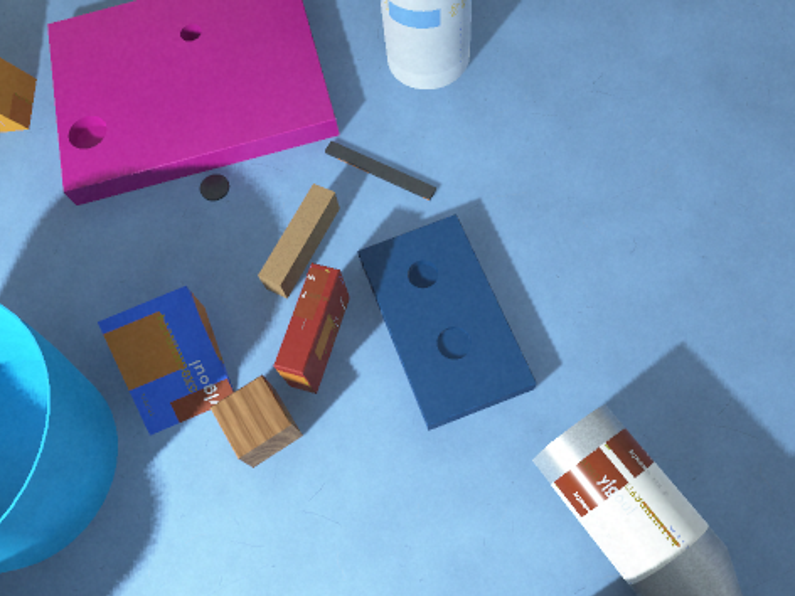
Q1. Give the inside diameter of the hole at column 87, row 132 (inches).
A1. 1 inch

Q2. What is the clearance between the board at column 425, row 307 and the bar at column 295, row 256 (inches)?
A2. 1 inch

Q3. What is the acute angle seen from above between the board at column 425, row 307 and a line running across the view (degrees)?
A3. 69°

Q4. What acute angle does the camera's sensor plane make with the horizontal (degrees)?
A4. 22°

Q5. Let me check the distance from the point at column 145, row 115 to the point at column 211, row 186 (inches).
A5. 3 inches

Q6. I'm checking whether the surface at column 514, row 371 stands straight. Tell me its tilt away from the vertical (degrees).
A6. 90°

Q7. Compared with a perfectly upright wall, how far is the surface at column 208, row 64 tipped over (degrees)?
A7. 90°

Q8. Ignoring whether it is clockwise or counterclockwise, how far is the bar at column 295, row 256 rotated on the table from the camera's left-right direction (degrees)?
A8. 64°

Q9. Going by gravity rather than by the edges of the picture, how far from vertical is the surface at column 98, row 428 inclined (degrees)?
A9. 7°

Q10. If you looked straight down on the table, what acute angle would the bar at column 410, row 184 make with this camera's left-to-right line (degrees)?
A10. 30°

